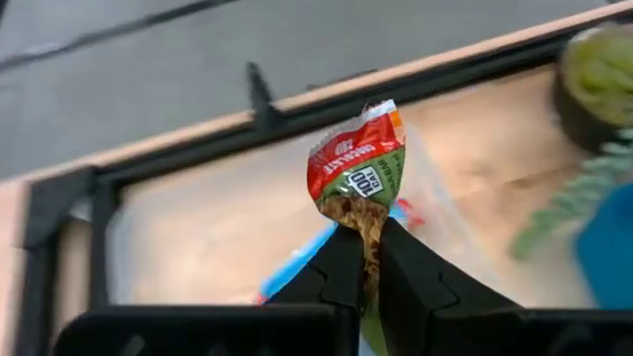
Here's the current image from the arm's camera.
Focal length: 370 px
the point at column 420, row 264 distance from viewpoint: 7.4 cm
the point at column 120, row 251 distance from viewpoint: 31.8 cm
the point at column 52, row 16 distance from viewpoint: 184.0 cm
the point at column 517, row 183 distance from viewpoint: 28.0 cm
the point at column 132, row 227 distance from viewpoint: 32.5 cm
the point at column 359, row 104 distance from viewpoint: 32.5 cm
